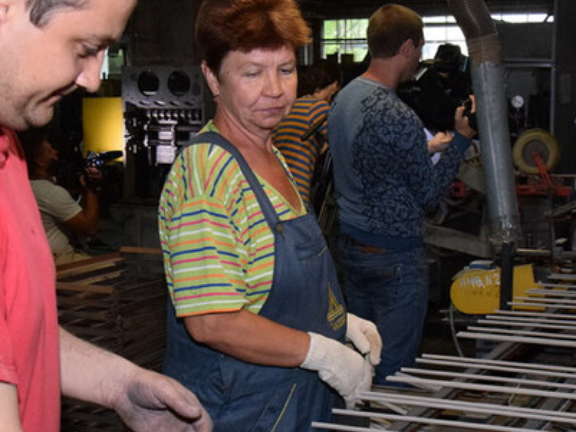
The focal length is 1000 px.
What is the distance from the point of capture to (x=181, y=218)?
2245 millimetres

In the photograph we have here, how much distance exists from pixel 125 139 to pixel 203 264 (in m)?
8.03

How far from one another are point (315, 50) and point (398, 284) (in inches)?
509

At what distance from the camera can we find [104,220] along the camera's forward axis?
11.0m

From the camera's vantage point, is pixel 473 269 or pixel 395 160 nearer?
pixel 395 160

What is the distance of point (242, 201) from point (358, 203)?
1.77 m

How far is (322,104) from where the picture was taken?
5136mm

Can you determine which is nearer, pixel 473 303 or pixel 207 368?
pixel 207 368

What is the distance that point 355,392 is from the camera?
230 centimetres

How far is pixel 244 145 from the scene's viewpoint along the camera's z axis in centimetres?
244

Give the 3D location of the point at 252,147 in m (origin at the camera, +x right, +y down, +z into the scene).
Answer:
(-0.09, -0.17, 2.46)

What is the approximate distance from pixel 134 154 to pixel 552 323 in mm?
7608

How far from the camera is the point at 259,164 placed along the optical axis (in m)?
2.45

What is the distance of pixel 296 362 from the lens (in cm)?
226

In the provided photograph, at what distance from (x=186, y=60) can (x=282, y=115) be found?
764 centimetres

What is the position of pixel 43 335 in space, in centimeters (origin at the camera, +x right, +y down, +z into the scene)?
(-34, 17, 139)

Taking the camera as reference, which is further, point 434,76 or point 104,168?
point 104,168

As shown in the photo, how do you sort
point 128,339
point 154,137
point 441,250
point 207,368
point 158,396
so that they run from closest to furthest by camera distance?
point 158,396
point 207,368
point 128,339
point 441,250
point 154,137

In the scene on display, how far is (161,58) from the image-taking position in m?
10.0

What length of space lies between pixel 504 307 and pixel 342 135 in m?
1.13

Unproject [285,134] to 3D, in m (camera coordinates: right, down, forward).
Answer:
(-0.01, -0.36, 4.47)

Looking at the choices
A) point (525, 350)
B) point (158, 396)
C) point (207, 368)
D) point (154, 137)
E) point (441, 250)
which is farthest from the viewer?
point (154, 137)

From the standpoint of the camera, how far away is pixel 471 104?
455cm
